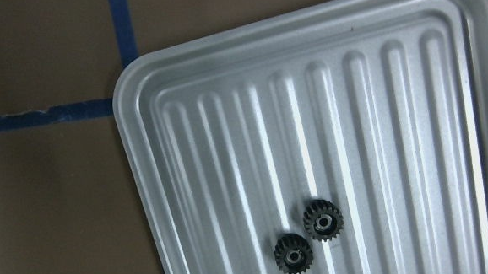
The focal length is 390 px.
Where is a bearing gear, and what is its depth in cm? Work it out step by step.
Position in the image: (293, 253)
Endpoints: (274, 254), (311, 254)
Size in pixels = 311 - 274 = 37 px
Real size ~ 2.1 cm
Distance from the camera = focal length * real size / size in pixels = 390 * 2.1 / 37 = 22.1 cm
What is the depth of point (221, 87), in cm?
21.2
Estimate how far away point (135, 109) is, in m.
0.21
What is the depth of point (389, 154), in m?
0.22
